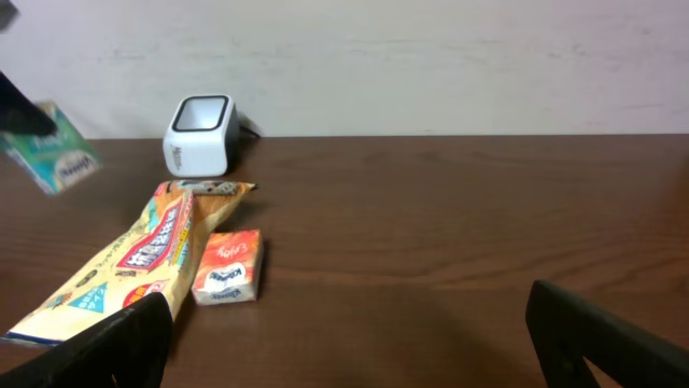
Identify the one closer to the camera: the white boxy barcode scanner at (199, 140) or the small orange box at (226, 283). small orange box
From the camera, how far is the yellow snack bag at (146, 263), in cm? 30.1
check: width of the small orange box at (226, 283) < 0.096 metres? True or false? True.
